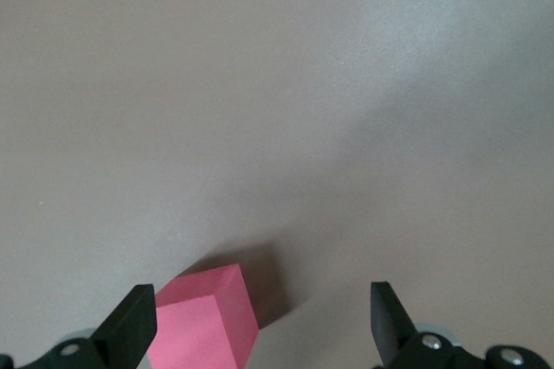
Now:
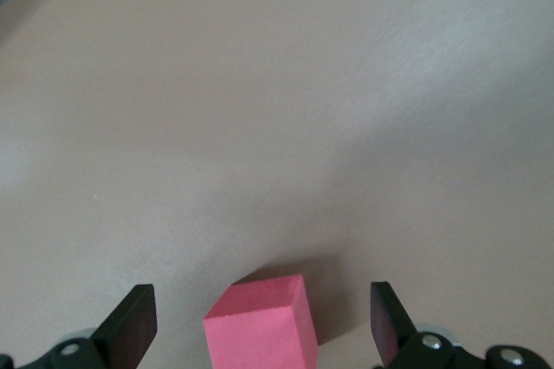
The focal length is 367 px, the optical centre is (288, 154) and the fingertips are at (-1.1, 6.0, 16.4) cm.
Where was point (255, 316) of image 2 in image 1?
[184, 306]
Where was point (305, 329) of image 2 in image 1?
[238, 316]
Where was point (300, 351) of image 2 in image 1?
[225, 335]
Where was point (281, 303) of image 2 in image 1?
[208, 293]
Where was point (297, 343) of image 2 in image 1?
[222, 328]
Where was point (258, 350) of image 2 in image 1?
[189, 337]
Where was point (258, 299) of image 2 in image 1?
[191, 290]
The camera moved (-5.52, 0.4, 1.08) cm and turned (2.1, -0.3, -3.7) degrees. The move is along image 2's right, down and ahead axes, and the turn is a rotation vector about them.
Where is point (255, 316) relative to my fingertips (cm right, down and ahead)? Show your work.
Same point in image 1: (184, 306)
Lens distortion: small
Corrected for the turn = (184, 306) rotated by (-2.1, 0.3, 3.7) degrees = (174, 315)
Disparity in x = 174 - 255 = -81 px
Pixels from centre = 174 - 288 = -114 px
Depth = (focal length * move right - pixels from centre * move ahead) / disparity = (367 * (-5.52) - (-114) * 1.08) / (-81) = (-2025.84 - (-123.12)) / (-81) = -1902.72 / (-81) = 23.5 cm
Right of the camera = (x - centre x) * depth / focal length = (255 - 288) * 23.5 / 367 = -2.1 cm
Down from the camera = (y - centre y) * depth / focal length = (316 - 154) * 23.5 / 367 = 10.4 cm
Offset = (right, down, depth) - fingertips = (-2.1, 10.4, 23.5) - (-1.1, 6.0, 16.4) = (-1.0, 4.4, 7.1) cm
Between the fingers? no
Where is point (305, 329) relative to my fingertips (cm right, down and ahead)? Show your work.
Same point in image 1: (238, 316)
Lens distortion: small
Corrected for the turn = (238, 316) rotated by (-2.1, 0.3, 3.7) degrees = (228, 329)
Disparity in x = 228 - 305 = -77 px
Pixels from centre = 228 - 288 = -60 px
Depth = (focal length * move right - pixels from centre * move ahead) / disparity = (367 * (-5.52) - (-60) * 1.08) / (-77) = (-2025.84 - (-64.8)) / (-77) = -1961.04 / (-77) = 25.5 cm
Right of the camera ≈ 1.2 cm
Down from the camera ≈ 12.4 cm
Offset = (right, down, depth) - fingertips = (1.2, 12.4, 25.5) - (-1.1, 6.0, 16.4) = (2.3, 6.4, 9.1) cm
Between the fingers? no
